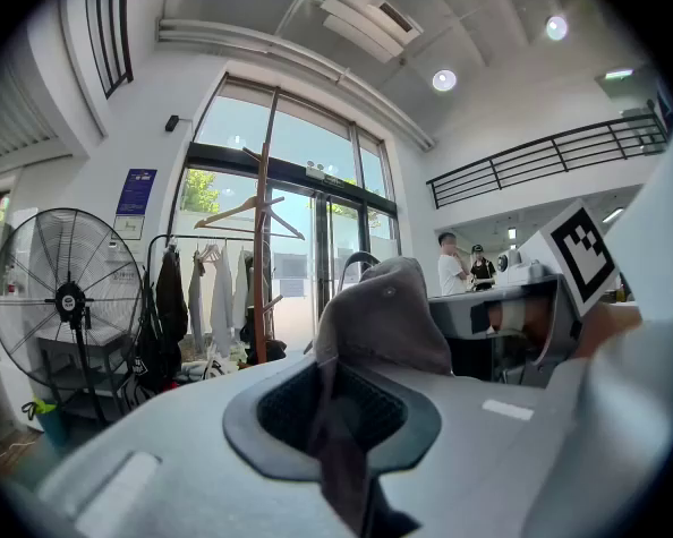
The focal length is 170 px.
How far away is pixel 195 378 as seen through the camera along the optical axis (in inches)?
41.55

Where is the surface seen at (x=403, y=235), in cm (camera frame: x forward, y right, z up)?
(317.1, 129.6, 65.6)

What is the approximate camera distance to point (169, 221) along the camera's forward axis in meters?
1.165

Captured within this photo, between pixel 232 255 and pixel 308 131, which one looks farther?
pixel 308 131

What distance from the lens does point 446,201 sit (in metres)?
3.686

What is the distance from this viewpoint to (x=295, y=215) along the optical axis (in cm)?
207.6

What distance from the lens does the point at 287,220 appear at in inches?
78.81

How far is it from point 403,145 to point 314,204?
3.252 m

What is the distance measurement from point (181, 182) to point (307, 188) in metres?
1.499

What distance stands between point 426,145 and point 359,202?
3293 mm

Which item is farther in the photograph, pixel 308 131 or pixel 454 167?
pixel 454 167

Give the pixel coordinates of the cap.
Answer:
(381, 326)

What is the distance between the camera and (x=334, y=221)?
94.43 inches

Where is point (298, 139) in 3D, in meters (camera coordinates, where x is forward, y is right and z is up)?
(2.226, -0.550, 1.979)

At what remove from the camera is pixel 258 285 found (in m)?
0.537

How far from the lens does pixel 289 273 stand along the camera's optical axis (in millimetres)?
1946

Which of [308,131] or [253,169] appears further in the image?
[308,131]

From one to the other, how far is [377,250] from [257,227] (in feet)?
8.268
